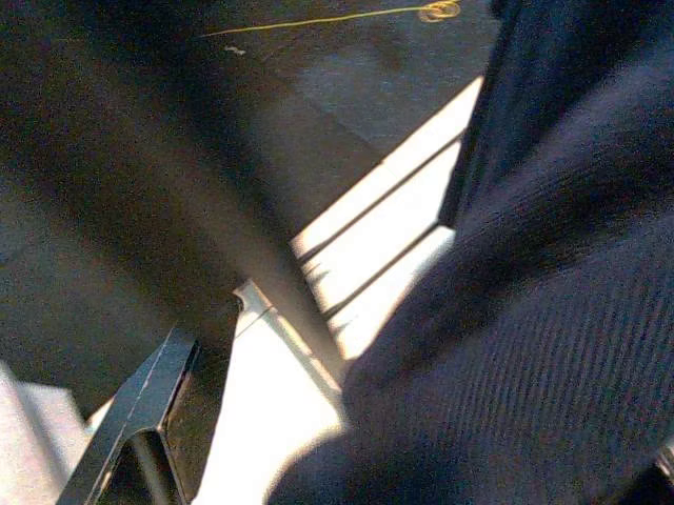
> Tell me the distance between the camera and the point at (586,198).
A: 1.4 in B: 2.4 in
B: 2.4 in
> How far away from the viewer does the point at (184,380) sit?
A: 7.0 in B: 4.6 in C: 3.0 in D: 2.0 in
C: 3.0 in
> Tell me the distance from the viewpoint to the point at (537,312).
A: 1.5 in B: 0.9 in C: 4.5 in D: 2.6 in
D: 2.6 in
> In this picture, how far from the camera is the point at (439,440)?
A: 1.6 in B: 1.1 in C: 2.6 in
C: 2.6 in
